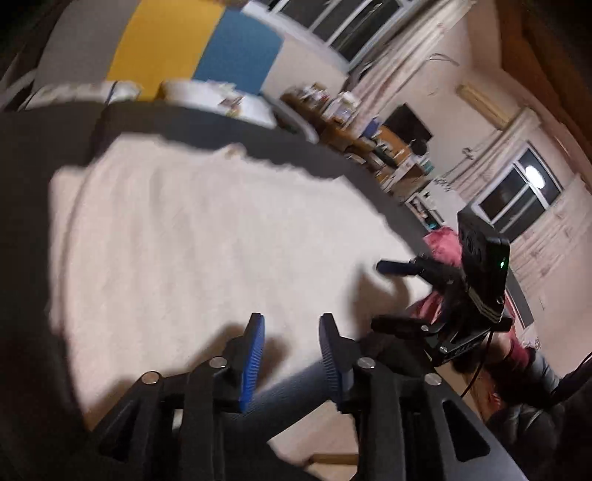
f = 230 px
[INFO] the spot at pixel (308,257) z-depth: 9.0 in
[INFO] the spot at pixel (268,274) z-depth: 7.6 in
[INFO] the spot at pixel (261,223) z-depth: 8.9 in
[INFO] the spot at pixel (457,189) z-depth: 90.2 in
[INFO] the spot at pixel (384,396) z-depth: 2.4 in
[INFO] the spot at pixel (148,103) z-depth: 10.8 in
